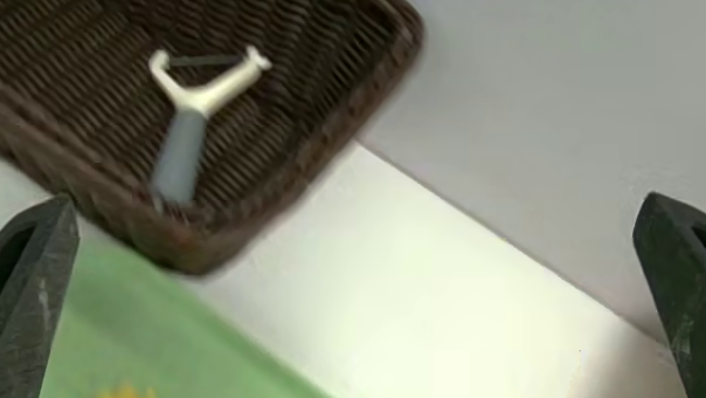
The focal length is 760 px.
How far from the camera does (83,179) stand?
0.299m

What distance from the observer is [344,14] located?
420 mm

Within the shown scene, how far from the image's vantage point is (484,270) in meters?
0.452

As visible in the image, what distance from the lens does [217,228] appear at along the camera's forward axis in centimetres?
29.5

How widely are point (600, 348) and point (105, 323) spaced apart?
0.274 metres

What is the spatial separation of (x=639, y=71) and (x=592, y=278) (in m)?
0.135

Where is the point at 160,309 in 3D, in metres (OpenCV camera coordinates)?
(-0.098, 0.056, 0.375)

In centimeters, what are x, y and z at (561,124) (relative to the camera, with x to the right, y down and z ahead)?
(10.6, -3.8, 40.5)

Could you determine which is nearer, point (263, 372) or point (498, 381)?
point (263, 372)

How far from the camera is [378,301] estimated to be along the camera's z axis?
0.419 meters

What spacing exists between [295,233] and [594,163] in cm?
16.4

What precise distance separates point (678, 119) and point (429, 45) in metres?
0.130

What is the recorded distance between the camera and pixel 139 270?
0.376m

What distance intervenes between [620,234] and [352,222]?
0.147 meters

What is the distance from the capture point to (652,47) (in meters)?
0.359

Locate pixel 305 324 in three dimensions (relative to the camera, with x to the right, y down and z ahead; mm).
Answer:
(-26, 66, 396)

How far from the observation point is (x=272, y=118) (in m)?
0.463

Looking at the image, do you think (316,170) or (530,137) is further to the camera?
(530,137)

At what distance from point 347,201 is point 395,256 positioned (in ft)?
0.149

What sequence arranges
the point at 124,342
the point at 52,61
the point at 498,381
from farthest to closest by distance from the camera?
the point at 52,61 → the point at 498,381 → the point at 124,342

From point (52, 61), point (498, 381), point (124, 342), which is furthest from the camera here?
point (52, 61)

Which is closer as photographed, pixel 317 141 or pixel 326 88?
pixel 317 141

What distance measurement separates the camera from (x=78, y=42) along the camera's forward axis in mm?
459
